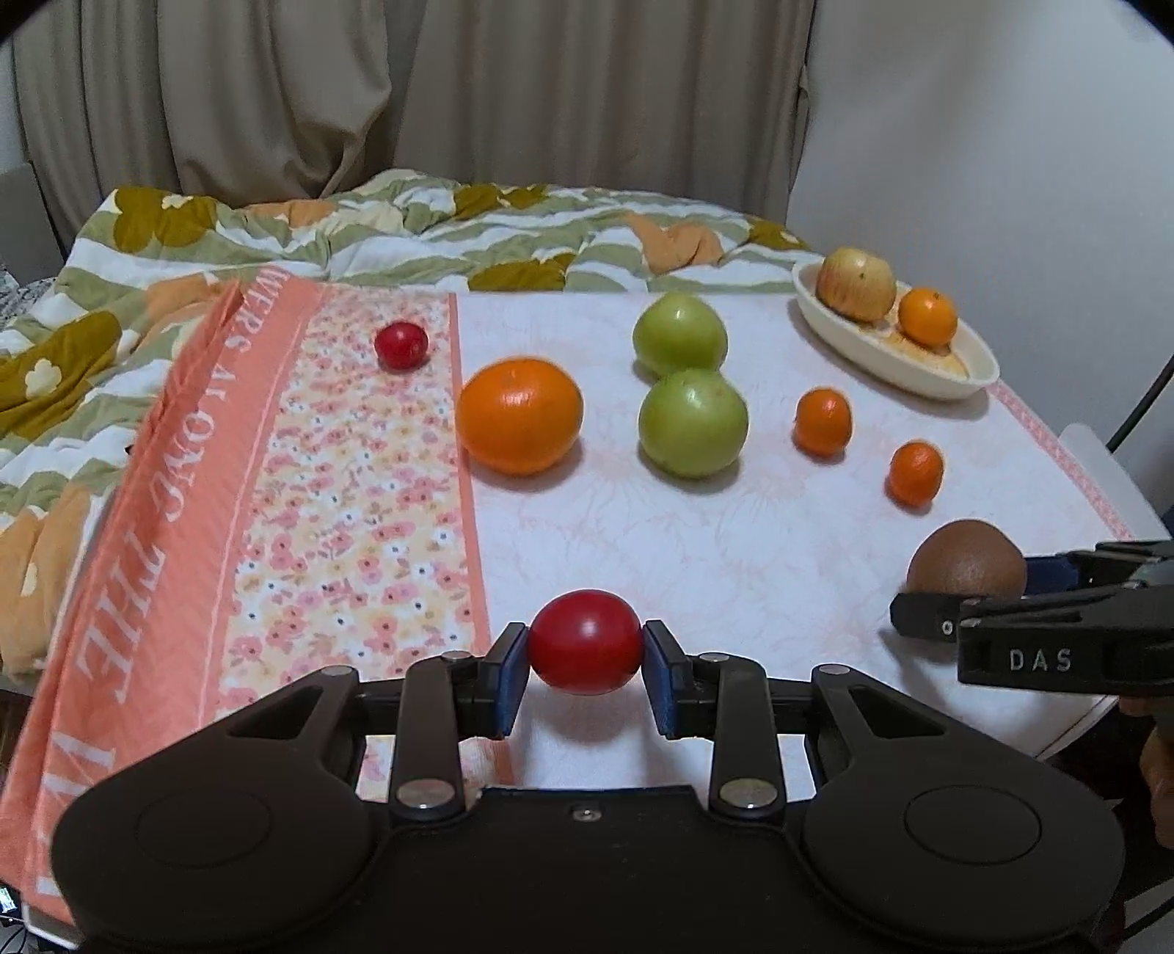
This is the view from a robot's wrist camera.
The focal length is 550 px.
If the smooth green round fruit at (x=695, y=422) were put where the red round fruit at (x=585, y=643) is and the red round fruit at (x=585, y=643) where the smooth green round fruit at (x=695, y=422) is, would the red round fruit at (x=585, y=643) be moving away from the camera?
Yes.
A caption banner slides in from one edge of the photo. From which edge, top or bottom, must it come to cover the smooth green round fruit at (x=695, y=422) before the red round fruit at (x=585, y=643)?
Top.
